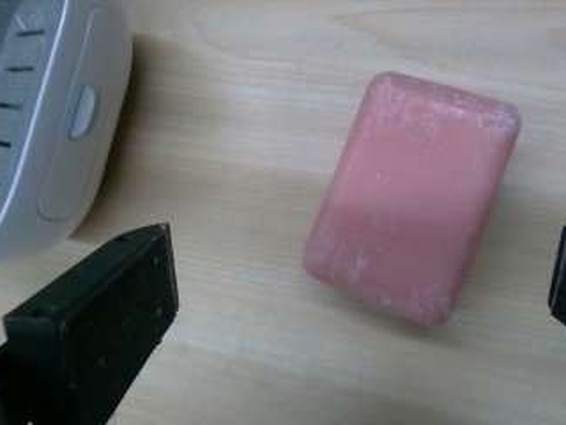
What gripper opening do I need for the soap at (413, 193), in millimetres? Looks like 50 mm.
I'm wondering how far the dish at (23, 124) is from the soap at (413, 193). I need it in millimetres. Around 132 mm, point to point.
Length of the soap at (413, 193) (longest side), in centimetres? Around 7.4 cm, longest side.
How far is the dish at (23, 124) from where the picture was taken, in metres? Roughly 0.129 m.
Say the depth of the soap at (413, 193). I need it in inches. Depth: 4.8 in.
